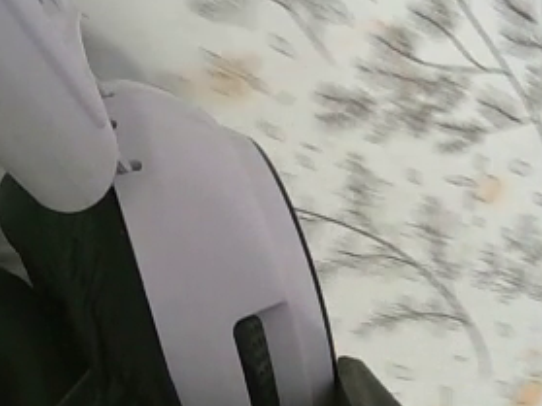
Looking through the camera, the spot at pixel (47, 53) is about 9 centimetres away.
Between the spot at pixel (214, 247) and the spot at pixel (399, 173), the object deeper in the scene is the spot at pixel (399, 173).
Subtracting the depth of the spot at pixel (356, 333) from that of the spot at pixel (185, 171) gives -14 centimetres.
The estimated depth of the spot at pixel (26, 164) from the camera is 10 centimetres.
